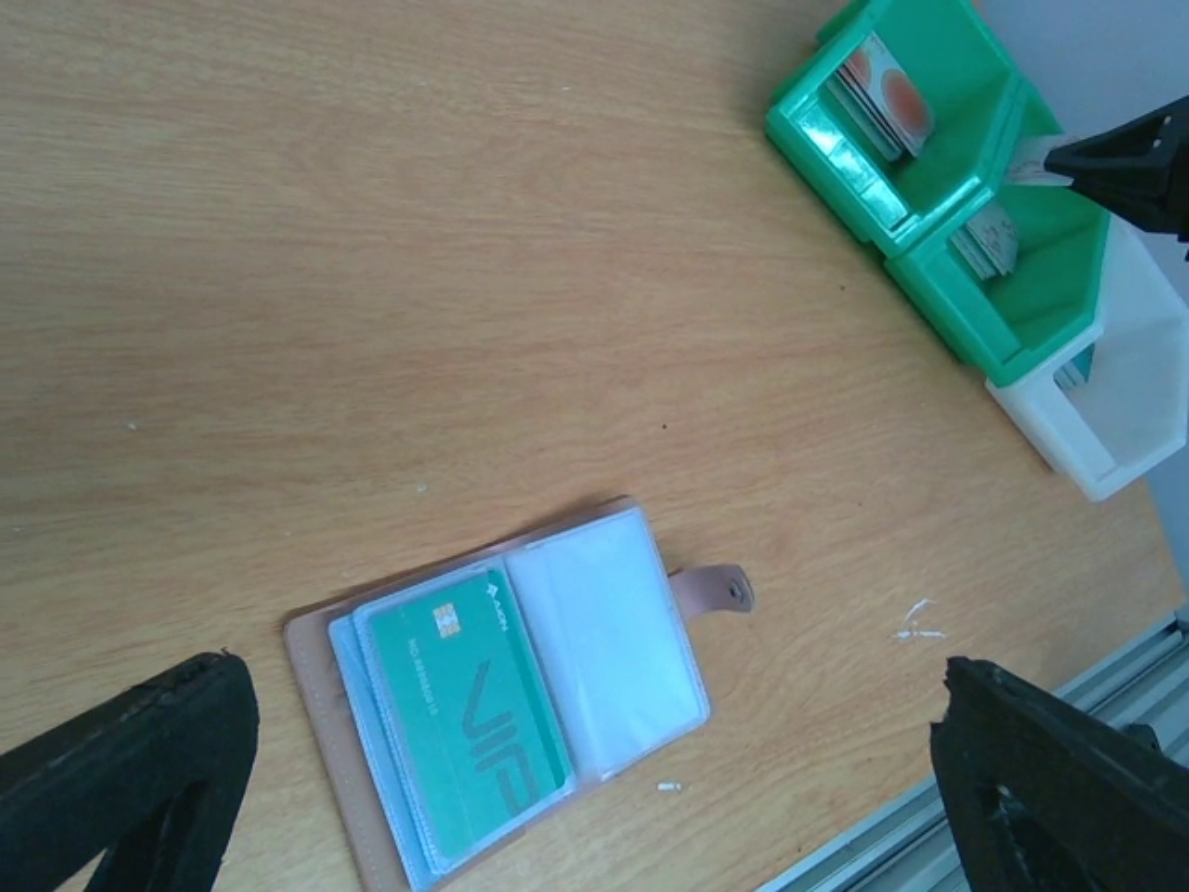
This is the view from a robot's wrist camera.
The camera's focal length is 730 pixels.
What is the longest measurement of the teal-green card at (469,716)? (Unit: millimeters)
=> 88 millimeters.
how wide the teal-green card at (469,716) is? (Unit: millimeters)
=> 59 millimeters.
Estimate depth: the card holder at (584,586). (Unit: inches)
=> 11.4 inches.
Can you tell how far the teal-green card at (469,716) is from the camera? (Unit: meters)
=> 0.259 meters.
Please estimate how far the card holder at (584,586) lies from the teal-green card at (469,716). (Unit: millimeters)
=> 65 millimeters.
